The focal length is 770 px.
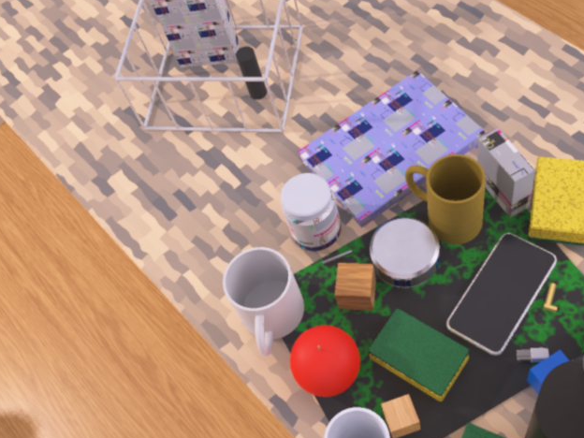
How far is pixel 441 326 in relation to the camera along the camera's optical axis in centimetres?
92.1

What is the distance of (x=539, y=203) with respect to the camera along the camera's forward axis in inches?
37.05

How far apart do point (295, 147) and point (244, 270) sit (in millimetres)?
230

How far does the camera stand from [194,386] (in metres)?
1.661

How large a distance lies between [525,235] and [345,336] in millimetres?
270

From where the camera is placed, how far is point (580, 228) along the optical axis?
3.002 feet

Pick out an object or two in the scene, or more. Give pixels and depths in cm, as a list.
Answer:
- sponge (562,201): 93.7 cm
- jar (311,211): 92.3 cm
- block (355,286): 92.0 cm
- mug (260,288): 98.5 cm

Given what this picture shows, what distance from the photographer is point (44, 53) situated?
50.18 inches

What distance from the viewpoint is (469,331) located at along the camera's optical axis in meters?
0.903

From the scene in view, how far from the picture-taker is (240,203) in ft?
3.480

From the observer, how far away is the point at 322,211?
929 millimetres

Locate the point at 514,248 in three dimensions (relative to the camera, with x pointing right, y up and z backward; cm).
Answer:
(27.3, -3.6, -94.4)

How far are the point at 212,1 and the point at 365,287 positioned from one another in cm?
46.3

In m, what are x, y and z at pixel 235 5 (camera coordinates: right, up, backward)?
(-0.092, 0.347, -1.251)
